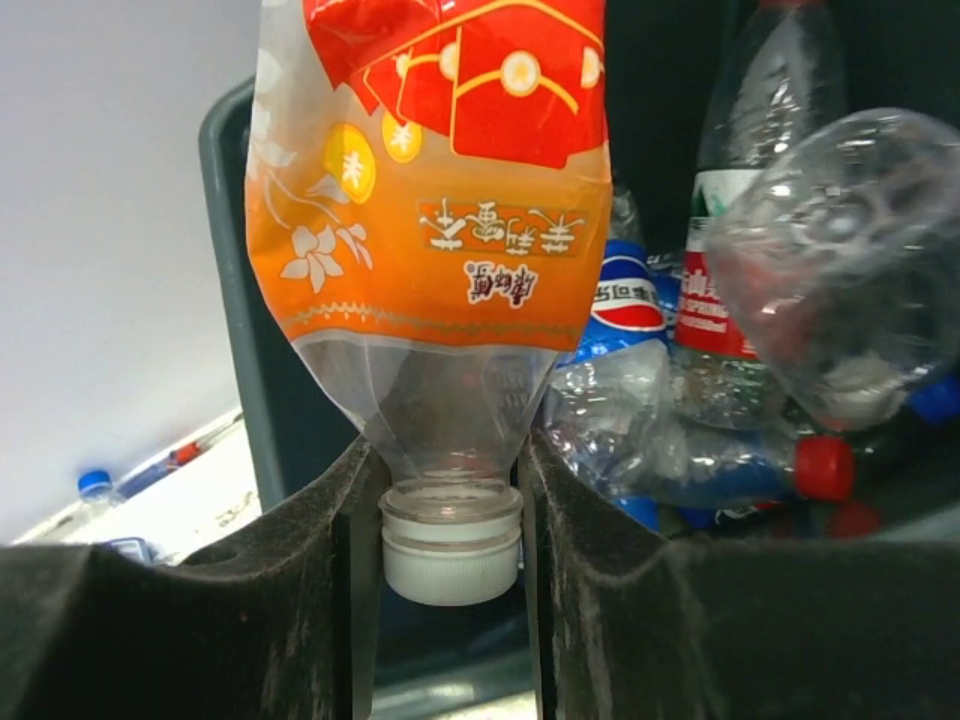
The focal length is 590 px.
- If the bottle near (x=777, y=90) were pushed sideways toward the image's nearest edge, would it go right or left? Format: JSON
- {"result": "right"}
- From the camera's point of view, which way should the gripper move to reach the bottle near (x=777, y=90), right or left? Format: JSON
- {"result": "right"}
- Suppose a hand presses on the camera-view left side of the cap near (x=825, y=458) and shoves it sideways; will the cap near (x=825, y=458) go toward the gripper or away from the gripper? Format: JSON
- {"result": "away from the gripper"}
